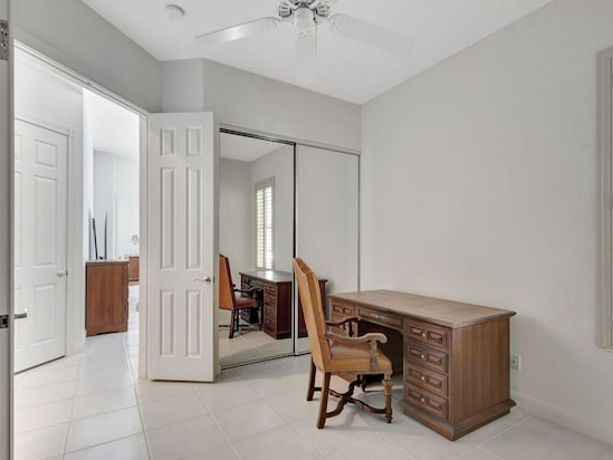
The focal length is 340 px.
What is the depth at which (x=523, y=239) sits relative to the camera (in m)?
2.54

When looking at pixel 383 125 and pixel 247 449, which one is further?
pixel 383 125

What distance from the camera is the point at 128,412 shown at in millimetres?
2569

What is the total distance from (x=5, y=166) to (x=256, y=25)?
147 cm

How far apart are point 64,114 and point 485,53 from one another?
14.3 feet

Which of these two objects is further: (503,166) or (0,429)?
(503,166)

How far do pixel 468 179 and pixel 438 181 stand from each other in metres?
0.32

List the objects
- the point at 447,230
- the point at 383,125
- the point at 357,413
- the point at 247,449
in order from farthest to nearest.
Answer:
the point at 383,125, the point at 447,230, the point at 357,413, the point at 247,449

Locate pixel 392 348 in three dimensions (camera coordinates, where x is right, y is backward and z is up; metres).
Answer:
(0.82, -3.20, -1.14)

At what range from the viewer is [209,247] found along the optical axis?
124 inches

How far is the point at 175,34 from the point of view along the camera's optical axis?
9.39ft

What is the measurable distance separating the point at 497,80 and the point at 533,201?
104cm

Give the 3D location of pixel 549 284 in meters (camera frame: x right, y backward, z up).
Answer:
(1.75, -2.37, -0.39)

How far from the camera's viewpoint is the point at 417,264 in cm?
342

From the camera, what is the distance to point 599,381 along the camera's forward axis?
211 centimetres

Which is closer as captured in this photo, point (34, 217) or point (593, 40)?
point (593, 40)

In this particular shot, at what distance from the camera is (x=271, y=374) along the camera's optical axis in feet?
10.8

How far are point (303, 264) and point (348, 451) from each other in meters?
1.23

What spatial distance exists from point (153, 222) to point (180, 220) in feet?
0.79

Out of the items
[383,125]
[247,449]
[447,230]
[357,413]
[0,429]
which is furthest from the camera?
[383,125]

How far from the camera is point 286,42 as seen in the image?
297 cm

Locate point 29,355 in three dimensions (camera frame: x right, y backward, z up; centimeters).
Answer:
(-278, -349, -126)

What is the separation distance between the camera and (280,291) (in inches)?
155
